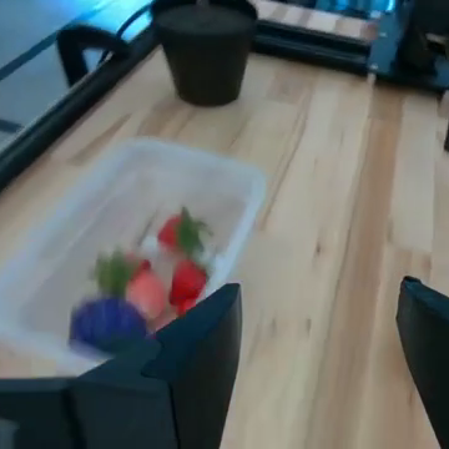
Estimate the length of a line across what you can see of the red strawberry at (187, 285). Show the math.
Actual size ≈ 3.3 cm
Endpoints: (183, 302), (193, 262)
Size in the image = sqrt((193 - 183)^2 + (302 - 262)^2) = 41 px
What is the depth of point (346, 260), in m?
0.360
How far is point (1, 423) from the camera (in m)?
0.036
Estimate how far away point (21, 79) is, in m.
2.011
